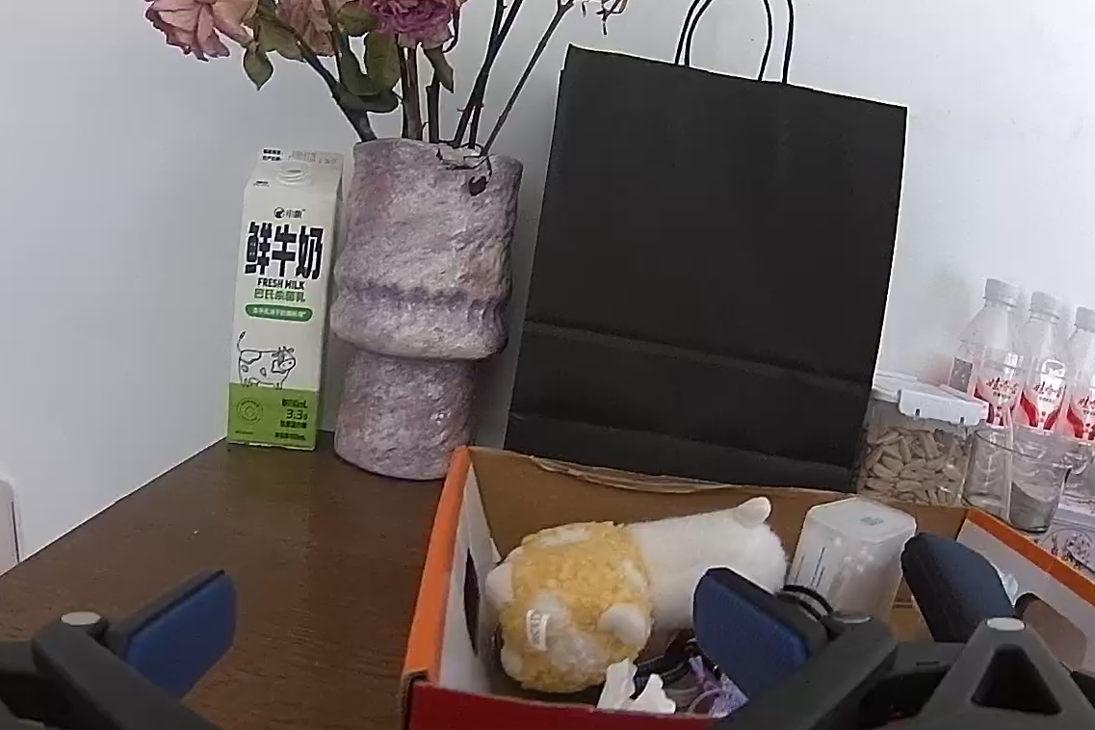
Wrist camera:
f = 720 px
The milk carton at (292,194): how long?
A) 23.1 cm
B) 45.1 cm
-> A)
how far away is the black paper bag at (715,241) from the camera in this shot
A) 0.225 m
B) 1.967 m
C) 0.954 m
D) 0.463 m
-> D)
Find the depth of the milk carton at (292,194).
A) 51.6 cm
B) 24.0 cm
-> A)
